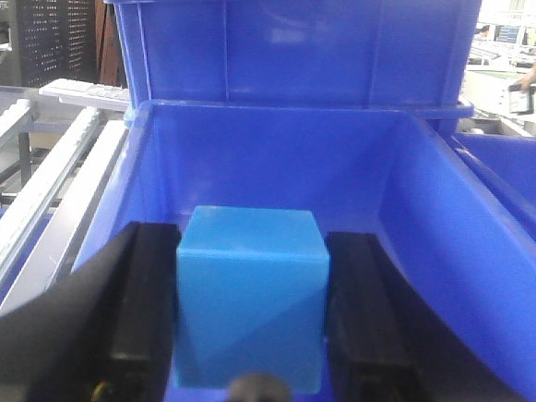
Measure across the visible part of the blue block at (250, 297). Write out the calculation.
Physical size ≈ 4.2 cm
Edge pixels: (246, 373), (256, 208)
Size in the image = √((256 − 246)² + (373 − 208)²) = 165 px
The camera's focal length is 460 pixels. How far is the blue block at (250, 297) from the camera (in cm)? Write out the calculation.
Depth = focal length × physical size / size in the image = 460 × 4.2 / 165 = 11.7 cm
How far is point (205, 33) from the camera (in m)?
0.555
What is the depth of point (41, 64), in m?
2.208
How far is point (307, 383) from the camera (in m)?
0.112
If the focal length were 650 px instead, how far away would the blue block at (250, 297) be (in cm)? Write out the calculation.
Depth = focal length × physical size / size in the image = 650 × 4.2 / 165 = 16.5 cm
